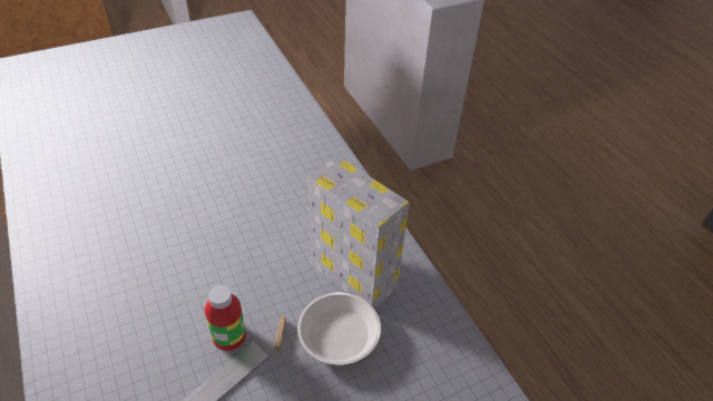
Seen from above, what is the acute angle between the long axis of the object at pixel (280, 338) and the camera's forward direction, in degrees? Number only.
3
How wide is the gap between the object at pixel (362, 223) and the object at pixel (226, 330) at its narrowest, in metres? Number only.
0.15
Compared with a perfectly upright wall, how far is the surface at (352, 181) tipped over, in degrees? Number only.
90
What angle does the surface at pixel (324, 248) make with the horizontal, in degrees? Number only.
90
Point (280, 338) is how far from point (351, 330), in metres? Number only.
0.11
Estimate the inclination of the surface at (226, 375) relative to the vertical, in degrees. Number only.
90
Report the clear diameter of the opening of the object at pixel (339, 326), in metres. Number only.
0.11
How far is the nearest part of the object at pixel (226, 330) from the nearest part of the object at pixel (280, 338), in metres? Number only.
0.05
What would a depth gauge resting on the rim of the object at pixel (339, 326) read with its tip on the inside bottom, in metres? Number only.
0.02
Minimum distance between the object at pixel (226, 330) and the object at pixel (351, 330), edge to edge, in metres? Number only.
0.08
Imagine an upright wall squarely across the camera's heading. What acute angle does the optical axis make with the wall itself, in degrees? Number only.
44
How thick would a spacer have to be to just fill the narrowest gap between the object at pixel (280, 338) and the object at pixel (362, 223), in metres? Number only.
0.10
